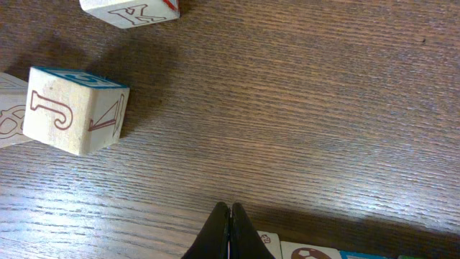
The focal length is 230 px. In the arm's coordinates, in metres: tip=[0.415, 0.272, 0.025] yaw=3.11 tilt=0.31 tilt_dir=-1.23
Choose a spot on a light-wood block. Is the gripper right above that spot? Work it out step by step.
Light-wood block: pixel (75, 107)
Going straight down, the gripper lands at: (234, 185)
Error right in the picture ~ -0.062 m
Error up in the picture ~ 0.043 m
Picture right, in the arm's axes = (cos(yaw), sin(yaw)) = (cos(3.11), sin(3.11)) = (-1.000, 0.032)
Picture up, in the arm's axes = (-sin(yaw), cos(yaw)) = (-0.032, -1.000)
Move = error right * picture right + error up * picture up = -0.062 * (-1.000, 0.032) + 0.043 * (-0.032, -1.000) = (0.061, -0.045) m
New position = tip + move = (0.415, 0.272) + (0.061, -0.045) = (0.476, 0.227) m
Distance to move = sqrt(0.061**2 + (-0.045)**2) = 0.076 m
Lined up (within 0.02 m)? 0.076 >= 0.02, so no
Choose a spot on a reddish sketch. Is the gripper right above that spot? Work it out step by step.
Reddish sketch: pixel (11, 116)
Going straight down, the gripper lands at: (234, 185)
Error right in the picture ~ -0.107 m
Error up in the picture ~ 0.038 m
Picture right, in the arm's axes = (cos(yaw), sin(yaw)) = (cos(3.11), sin(3.11)) = (-1.000, 0.032)
Picture up, in the arm's axes = (-sin(yaw), cos(yaw)) = (-0.032, -1.000)
Move = error right * picture right + error up * picture up = -0.107 * (-1.000, 0.032) + 0.038 * (-0.032, -1.000) = (0.106, -0.041) m
New position = tip + move = (0.415, 0.272) + (0.106, -0.041) = (0.521, 0.231) m
Distance to move = sqrt(0.106**2 + (-0.041)**2) = 0.114 m
Lined up (within 0.02 m)? 0.114 >= 0.02, so no
